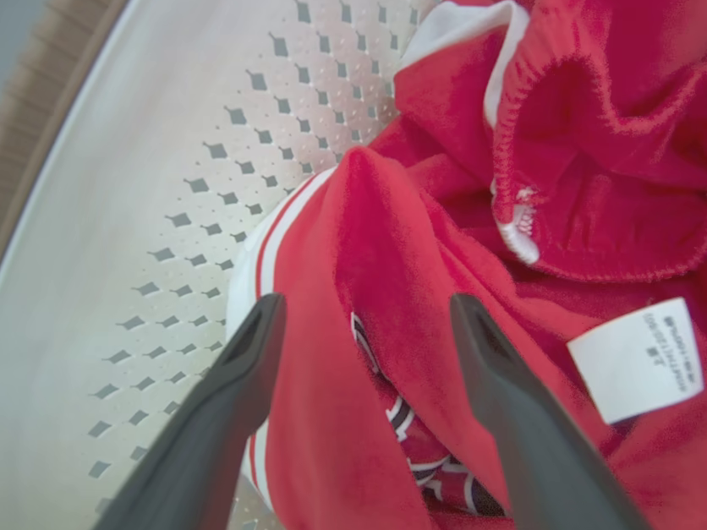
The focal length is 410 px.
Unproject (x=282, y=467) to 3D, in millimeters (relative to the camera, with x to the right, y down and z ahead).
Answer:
(-23, 65, 128)

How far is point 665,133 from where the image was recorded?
12.4 centimetres

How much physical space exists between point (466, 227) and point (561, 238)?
36mm

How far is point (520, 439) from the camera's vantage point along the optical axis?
2.63 inches

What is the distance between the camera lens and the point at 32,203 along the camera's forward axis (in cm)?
9.9

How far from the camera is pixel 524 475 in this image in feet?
0.211

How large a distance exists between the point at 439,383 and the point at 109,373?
0.369 feet

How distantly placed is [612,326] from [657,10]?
0.090 m

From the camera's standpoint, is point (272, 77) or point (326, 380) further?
point (272, 77)

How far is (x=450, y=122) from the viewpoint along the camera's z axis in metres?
0.163

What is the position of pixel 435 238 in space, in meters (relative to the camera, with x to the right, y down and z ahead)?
(0.026, -0.008, 0.131)

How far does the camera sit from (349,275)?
137mm

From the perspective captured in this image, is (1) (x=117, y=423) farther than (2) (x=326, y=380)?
Yes

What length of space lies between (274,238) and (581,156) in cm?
11.6

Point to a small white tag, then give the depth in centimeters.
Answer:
(637,359), 10.7 centimeters

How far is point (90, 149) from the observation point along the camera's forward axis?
0.348 feet

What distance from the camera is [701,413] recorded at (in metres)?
0.101

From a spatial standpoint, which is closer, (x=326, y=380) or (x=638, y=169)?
(x=326, y=380)
